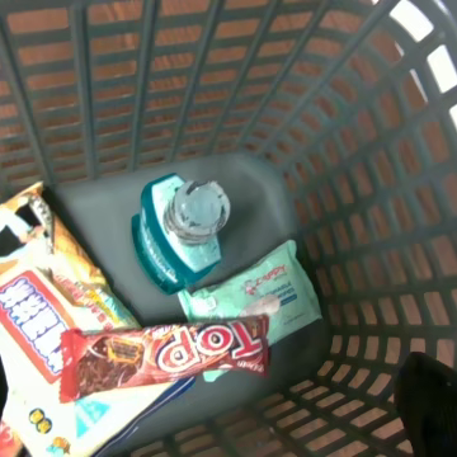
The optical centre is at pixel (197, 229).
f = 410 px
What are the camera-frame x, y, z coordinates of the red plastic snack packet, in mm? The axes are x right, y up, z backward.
(-62, -98, -308)
